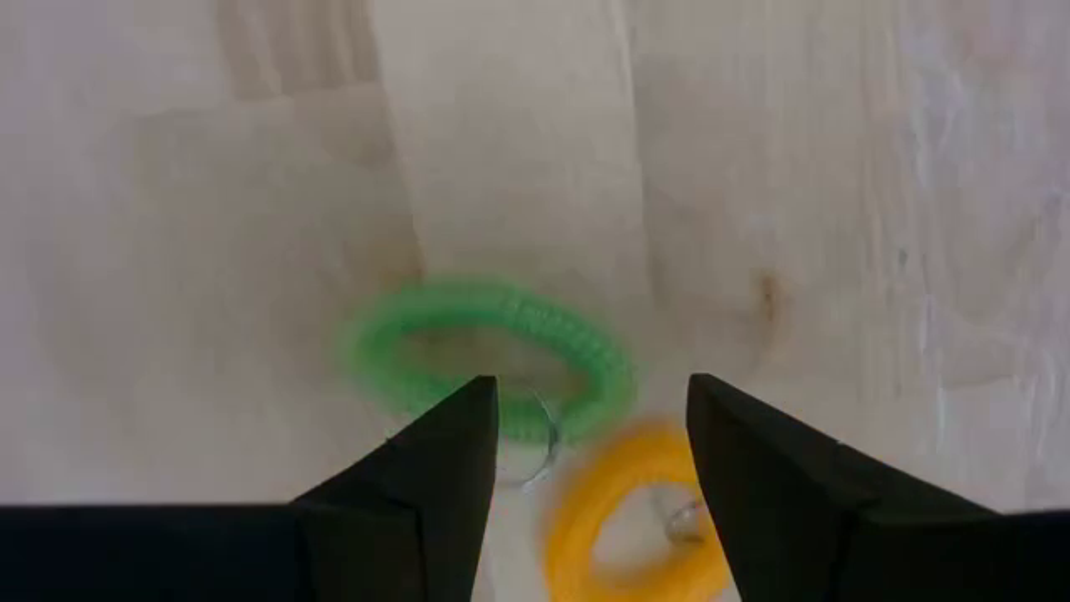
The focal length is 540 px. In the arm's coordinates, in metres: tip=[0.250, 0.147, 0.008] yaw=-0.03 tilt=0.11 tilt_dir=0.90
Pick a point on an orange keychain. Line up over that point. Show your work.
Orange keychain: at (644, 460)
Spot straight below the gripper: (584, 381)
Error right in the image: about 0.015 m
Error up in the image: about -0.020 m
Image right, in the arm's axes = (cos(yaw), sin(yaw)) = (cos(-0.03), sin(-0.03)) = (1.000, -0.030)
Image up, in the arm's axes = (-sin(yaw), cos(yaw)) = (0.030, 1.000)
Move = error right * image right + error up * image up = 0.015 * (1.000, -0.030) + (-0.020) * (0.030, 1.000) = (0.014, -0.020) m
New position = tip + move = (0.250, 0.147) + (0.014, -0.020) = (0.264, 0.127) m
Distance to move = sqrt(0.014^2 + (-0.020)^2) = 0.024 m
Lined up to begin with (within 0.02 m)? 0.024 >= 0.02, so no
